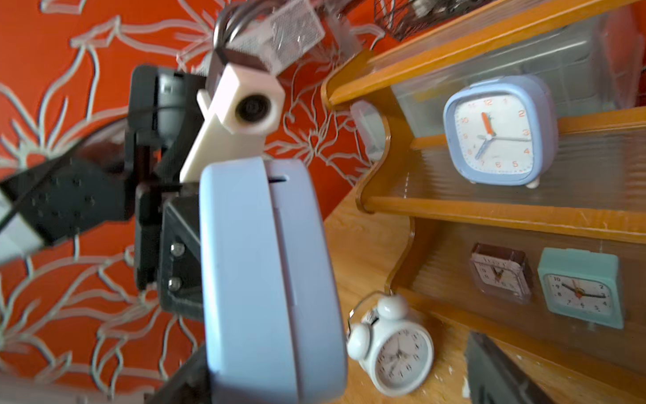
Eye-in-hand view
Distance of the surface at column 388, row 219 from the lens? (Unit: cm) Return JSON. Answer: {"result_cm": 63.1}
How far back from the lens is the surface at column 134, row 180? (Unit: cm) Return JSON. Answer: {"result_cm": 27.2}
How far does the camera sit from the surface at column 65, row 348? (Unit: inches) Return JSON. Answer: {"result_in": 23.5}
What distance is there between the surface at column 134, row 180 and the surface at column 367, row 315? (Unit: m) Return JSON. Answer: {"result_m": 0.273}
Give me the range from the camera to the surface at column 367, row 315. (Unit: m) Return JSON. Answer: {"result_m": 0.359}
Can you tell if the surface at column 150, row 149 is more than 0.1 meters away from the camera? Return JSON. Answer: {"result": true}
